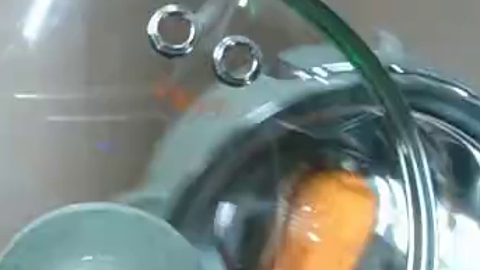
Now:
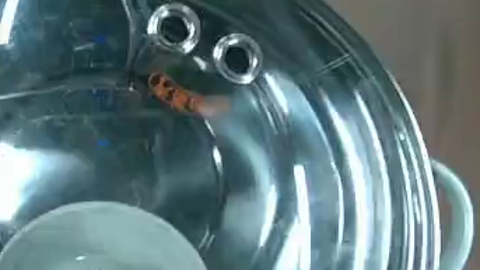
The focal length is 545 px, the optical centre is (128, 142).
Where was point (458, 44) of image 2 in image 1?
out of view
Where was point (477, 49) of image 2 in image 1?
out of view
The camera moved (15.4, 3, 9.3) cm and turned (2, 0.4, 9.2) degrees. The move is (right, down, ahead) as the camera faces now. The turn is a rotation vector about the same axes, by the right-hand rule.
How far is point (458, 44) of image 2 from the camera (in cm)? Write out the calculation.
Match in image 1: out of view, so can't triangulate
Depth by eye ≈ 32.9 cm
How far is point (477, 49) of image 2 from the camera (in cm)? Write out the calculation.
Match in image 1: out of view, so can't triangulate
Depth by eye ≈ 33.0 cm
